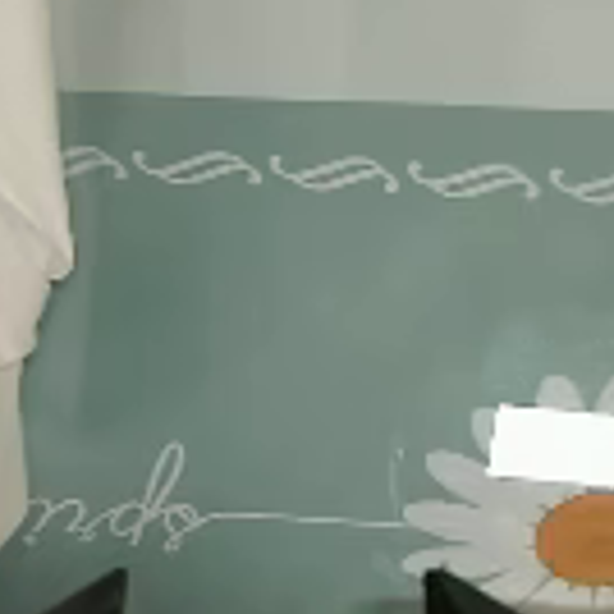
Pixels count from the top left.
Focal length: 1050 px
The depth of the spot at (x=148, y=483) is 0.352 meters.
The estimated distance from the spot at (x=492, y=460) to the spot at (x=304, y=469) is 0.061 meters.
The spot at (x=240, y=277) has a depth from the camera of 0.309 meters.
In camera coordinates, the spot at (x=492, y=460) has a depth of 0.336 meters.
